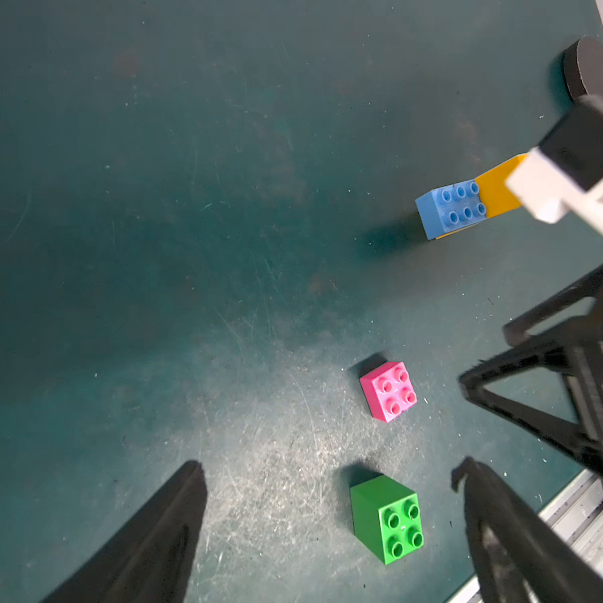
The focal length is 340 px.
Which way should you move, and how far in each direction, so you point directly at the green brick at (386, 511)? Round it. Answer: Right: 3 cm and down: 12 cm
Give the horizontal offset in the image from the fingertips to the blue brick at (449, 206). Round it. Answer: Right: 9 cm
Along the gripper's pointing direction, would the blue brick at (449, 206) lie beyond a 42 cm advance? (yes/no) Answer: No
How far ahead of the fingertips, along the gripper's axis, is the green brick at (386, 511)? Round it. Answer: Around 7 cm
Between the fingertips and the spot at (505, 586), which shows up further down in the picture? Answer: The spot at (505, 586)
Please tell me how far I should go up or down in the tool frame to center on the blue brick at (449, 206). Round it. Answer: Up: 3 cm
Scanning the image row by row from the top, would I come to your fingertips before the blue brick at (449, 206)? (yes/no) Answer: No
